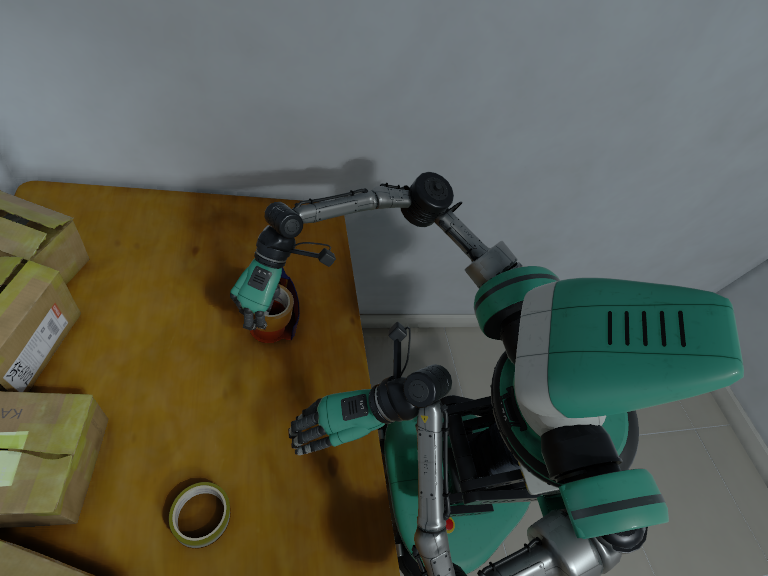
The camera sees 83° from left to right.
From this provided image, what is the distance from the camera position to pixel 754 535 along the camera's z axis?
1.89m

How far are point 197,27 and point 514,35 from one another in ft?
2.21

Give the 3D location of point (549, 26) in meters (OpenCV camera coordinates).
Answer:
(0.371, -0.586, 0.976)

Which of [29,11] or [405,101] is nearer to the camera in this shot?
[29,11]

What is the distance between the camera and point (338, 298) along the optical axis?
3.628ft

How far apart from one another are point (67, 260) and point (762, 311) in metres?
2.76

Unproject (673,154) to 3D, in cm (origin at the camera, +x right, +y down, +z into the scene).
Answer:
(91.9, -42.4, 138.3)

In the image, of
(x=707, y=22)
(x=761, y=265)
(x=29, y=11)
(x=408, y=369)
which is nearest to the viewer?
(x=29, y=11)

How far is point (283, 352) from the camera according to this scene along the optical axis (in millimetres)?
981

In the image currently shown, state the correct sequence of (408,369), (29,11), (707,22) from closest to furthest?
(29,11), (707,22), (408,369)

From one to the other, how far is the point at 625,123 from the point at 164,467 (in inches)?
56.01

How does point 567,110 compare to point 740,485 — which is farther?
point 740,485

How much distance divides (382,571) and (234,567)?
25.8 centimetres

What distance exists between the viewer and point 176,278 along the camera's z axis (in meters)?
1.02

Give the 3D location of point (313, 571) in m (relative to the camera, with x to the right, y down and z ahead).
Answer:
(-0.123, 0.495, 0.760)

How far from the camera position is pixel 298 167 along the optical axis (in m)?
1.18

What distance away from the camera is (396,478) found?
137.3cm

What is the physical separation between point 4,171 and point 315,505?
1.05 m

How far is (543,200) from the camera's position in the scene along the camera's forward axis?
57.63 inches

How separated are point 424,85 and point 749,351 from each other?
2.19 metres

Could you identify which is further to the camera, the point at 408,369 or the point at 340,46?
the point at 408,369

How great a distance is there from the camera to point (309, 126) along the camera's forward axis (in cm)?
108.5

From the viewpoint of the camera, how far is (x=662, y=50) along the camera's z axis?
1072mm
